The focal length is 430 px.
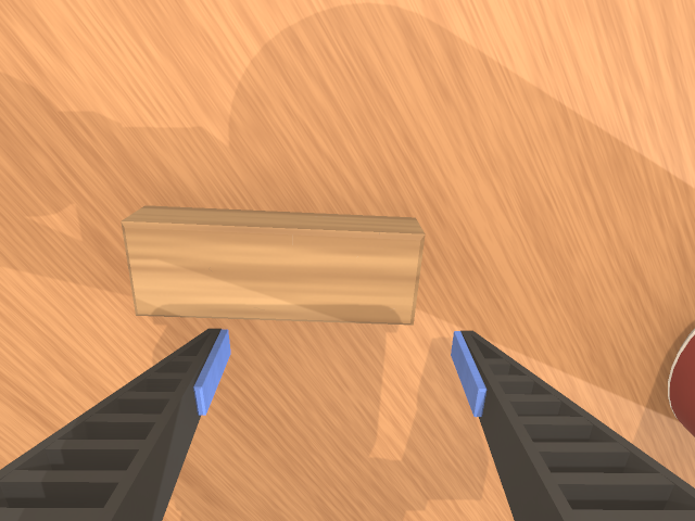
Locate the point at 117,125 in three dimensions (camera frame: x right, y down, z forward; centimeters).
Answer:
(-6.1, -3.6, 11.3)

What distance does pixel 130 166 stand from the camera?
0.385 ft

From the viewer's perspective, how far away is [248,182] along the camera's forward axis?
0.120 m

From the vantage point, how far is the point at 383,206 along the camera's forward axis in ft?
0.405

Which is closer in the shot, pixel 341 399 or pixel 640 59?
pixel 640 59

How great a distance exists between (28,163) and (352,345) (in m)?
0.106

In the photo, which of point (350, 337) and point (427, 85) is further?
point (350, 337)

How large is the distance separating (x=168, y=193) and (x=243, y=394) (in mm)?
72

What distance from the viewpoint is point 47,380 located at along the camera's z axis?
0.472 ft

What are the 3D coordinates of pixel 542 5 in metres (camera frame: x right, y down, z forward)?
(0.048, -0.062, 0.105)

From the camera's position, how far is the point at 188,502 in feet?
0.549

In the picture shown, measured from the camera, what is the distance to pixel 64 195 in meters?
0.120

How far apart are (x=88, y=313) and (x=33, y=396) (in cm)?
4.1

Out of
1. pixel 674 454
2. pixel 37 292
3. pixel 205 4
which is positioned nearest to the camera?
pixel 205 4

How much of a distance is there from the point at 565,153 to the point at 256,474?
15.2cm

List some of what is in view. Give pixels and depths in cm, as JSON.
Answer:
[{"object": "block", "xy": [273, 265], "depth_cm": 11.1}]

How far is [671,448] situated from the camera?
6.39 inches

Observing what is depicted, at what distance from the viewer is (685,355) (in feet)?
0.452
